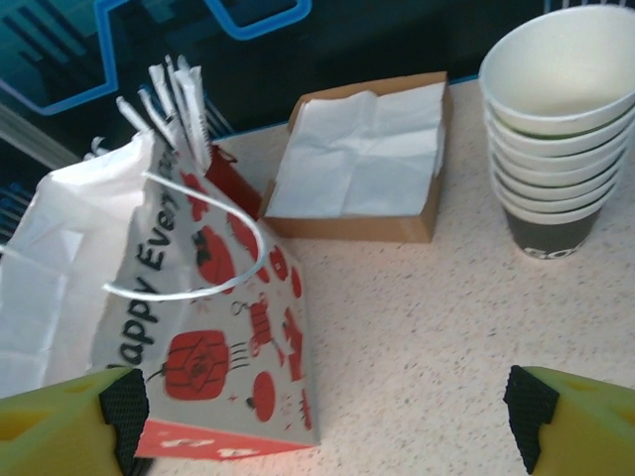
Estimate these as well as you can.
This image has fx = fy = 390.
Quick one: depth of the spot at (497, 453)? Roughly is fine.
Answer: 32 cm from the camera.
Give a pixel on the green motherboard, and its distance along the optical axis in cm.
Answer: No green motherboard in view, so I can't say.
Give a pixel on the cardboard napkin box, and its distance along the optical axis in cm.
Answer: (362, 164), 47 cm
